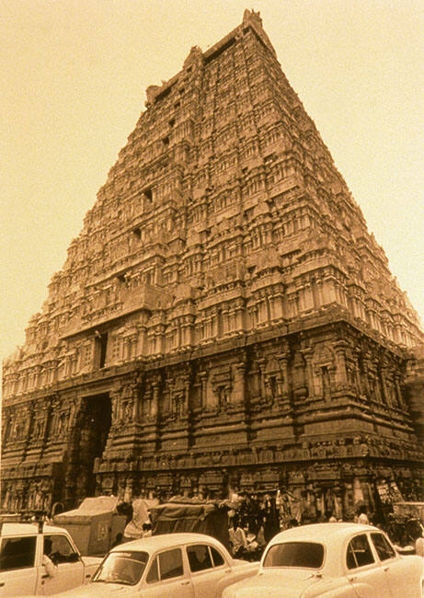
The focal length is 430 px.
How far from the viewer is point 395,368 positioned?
24.4m

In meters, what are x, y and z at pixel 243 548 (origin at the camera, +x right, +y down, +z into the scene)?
(0.97, 7.78, 13.44)

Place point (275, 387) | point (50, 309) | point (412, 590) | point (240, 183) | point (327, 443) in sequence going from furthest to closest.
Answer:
point (50, 309) → point (240, 183) → point (275, 387) → point (327, 443) → point (412, 590)

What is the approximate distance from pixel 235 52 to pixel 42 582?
4506cm

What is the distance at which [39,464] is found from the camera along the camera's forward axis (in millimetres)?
28828

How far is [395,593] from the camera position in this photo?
675 cm

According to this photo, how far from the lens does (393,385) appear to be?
77.5 ft

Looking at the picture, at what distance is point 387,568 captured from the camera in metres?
6.87

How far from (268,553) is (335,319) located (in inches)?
522

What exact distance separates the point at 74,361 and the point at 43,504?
31.2 feet

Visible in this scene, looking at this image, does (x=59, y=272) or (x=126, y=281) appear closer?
(x=126, y=281)

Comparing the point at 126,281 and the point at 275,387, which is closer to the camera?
the point at 275,387

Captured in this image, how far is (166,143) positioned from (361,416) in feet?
106

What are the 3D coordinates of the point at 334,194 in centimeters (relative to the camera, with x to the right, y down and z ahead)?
(941, -803, 3319)

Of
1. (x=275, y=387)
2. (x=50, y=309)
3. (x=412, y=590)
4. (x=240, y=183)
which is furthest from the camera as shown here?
(x=50, y=309)

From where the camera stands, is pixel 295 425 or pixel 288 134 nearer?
pixel 295 425

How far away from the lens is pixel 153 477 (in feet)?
74.1

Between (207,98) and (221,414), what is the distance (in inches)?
1231

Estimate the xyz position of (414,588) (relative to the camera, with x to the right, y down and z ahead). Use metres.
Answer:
(3.41, 4.88, 7.27)

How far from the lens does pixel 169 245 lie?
3123 centimetres

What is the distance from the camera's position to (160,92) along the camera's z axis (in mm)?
48781

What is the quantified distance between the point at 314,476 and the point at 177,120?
34.7 metres

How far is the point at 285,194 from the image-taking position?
2647 cm
